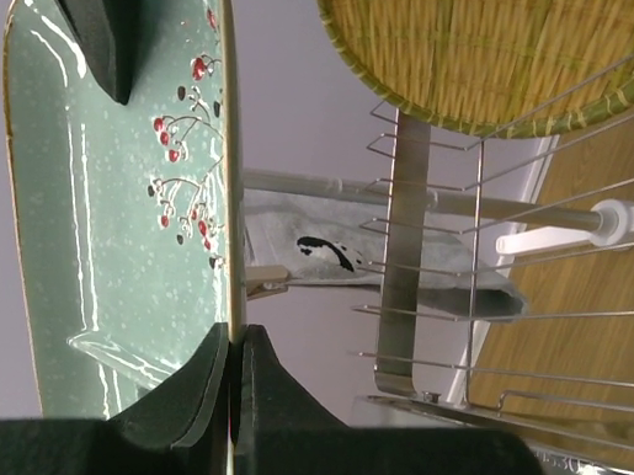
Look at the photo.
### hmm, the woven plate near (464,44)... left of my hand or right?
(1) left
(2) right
2

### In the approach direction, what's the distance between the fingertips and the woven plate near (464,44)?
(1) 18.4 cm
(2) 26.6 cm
1

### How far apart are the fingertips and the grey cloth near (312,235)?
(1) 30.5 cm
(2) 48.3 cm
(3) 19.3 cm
1

